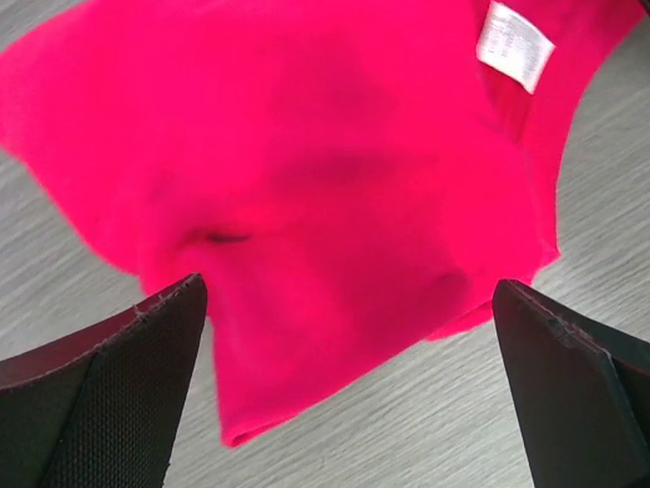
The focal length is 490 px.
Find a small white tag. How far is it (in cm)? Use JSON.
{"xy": [512, 45], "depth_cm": 20.6}
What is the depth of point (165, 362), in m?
0.117
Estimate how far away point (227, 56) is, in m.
0.182
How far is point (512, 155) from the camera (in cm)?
17.2
